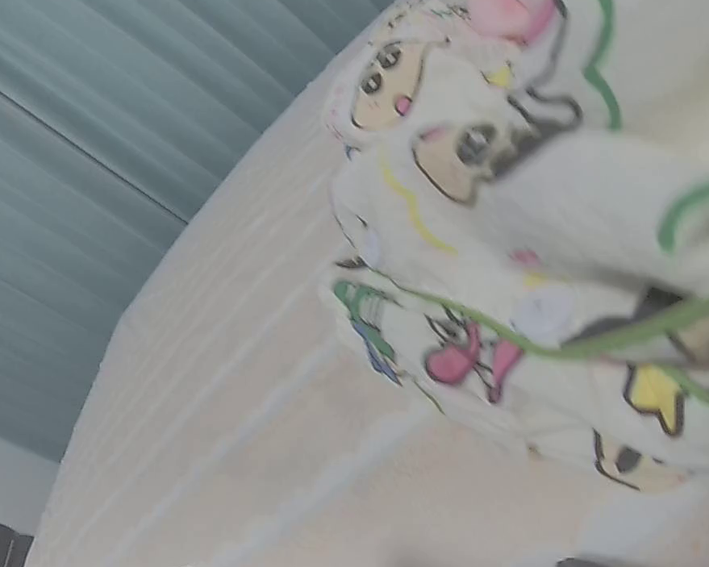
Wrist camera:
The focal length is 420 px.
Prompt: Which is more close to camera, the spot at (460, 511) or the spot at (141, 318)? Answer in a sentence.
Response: The spot at (460, 511) is nearer the lens.

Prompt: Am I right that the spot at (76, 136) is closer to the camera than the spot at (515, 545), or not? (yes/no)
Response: No

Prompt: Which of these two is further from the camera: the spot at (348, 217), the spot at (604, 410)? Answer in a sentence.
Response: The spot at (348, 217) is further away.

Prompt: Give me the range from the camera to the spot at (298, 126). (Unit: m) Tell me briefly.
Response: 0.743m from the camera.

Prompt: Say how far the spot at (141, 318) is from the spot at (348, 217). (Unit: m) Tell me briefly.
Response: About 0.847m.

